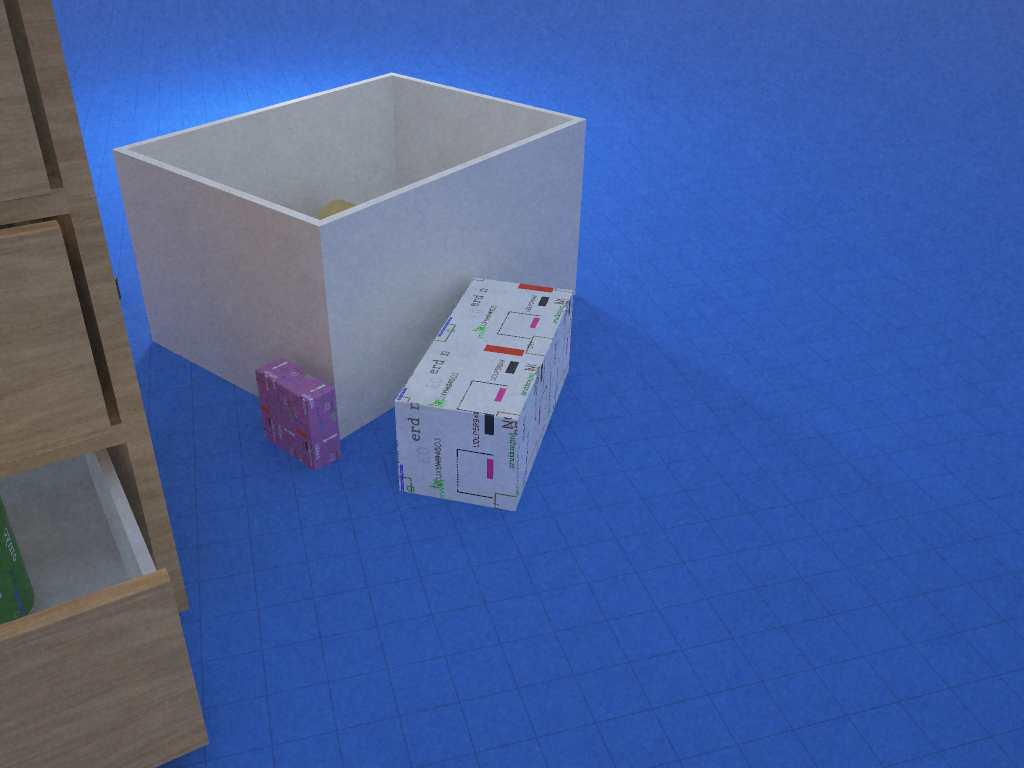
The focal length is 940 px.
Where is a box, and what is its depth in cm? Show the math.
Pixel: (299, 413)
Opposite edges: (292, 364), (307, 465)
Apparent size = √((307 − 292)² + (465 − 364)²) = 102 px
Physical size ≈ 9.4 cm
Distance = focal length × physical size / apparent size = 940 × 9.4 / 102 = 86.6 cm
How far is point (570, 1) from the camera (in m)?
2.776
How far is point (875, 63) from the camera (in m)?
2.214
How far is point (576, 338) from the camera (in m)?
1.081
